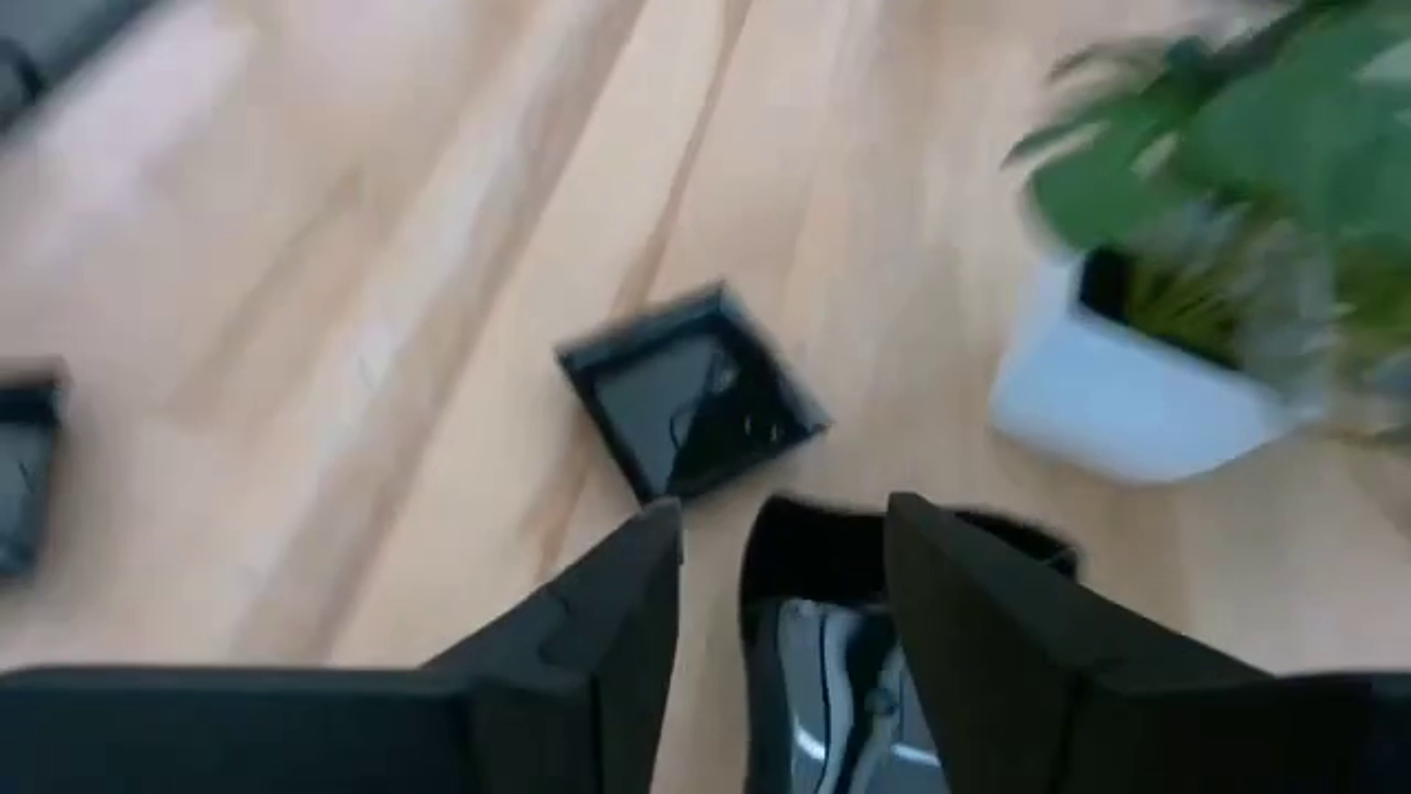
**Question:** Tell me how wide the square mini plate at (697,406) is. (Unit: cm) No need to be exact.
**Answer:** 6

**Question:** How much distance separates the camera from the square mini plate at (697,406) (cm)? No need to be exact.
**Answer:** 22

